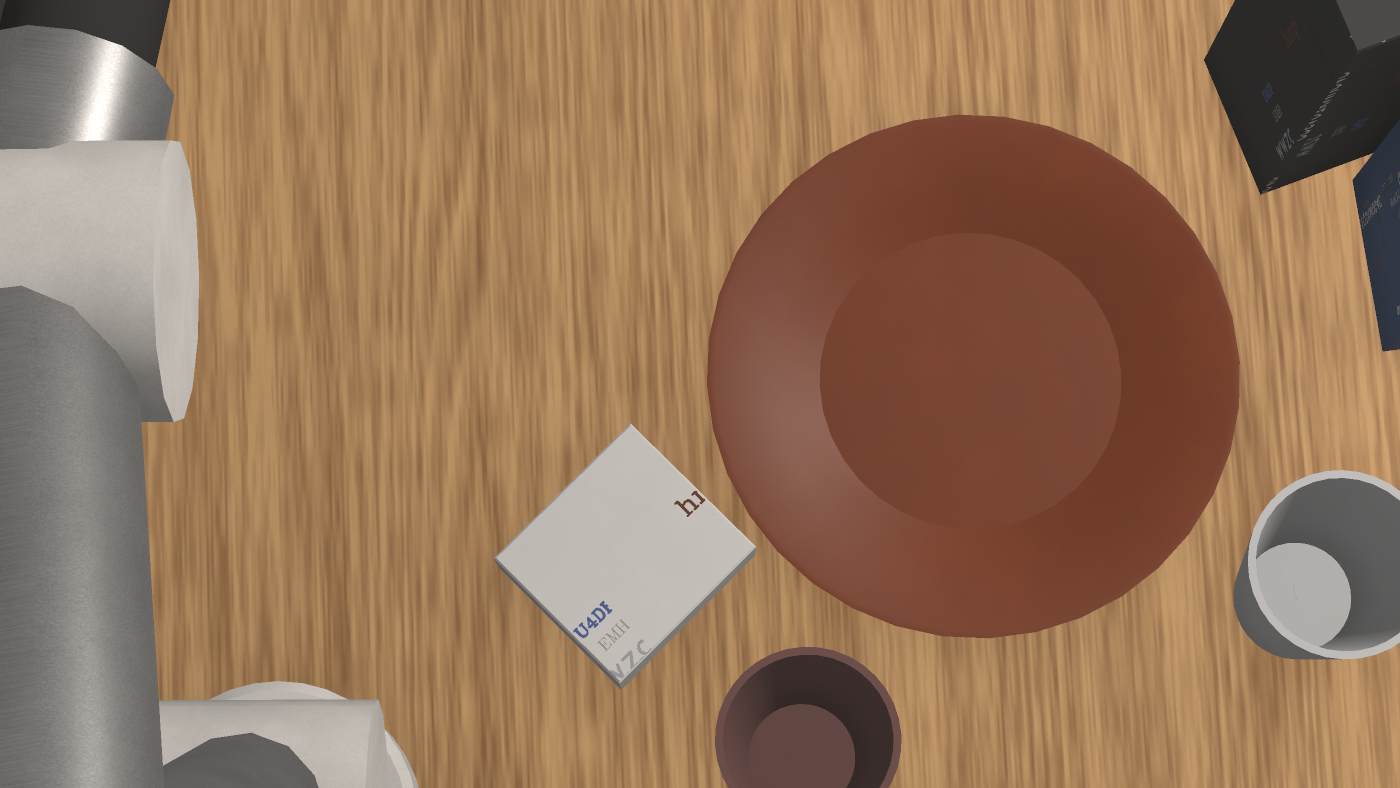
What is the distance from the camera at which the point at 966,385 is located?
1352 mm

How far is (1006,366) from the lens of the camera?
1.353 m

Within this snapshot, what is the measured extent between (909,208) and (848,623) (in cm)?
17.4

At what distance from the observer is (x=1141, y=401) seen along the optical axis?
1347mm

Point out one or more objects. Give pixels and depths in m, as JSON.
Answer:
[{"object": "plate", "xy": [973, 376], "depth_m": 1.353}]

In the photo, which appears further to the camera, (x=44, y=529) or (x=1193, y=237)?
(x=1193, y=237)

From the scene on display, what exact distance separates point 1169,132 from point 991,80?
0.077m

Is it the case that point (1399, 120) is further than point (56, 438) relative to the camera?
Yes

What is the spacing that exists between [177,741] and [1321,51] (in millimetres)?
490

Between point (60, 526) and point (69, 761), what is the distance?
2.94 inches

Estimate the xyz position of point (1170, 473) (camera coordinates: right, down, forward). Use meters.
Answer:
(0.191, 0.032, 1.335)

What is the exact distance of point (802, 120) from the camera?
54.21 inches

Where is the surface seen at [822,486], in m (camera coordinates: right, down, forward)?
(0.050, 0.038, 1.339)

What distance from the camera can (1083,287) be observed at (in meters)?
1.359

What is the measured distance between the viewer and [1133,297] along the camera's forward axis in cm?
135.4

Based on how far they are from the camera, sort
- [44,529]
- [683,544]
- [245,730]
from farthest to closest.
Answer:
[683,544]
[245,730]
[44,529]

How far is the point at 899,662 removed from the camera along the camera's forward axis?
1335 millimetres

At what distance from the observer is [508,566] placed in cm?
131.6
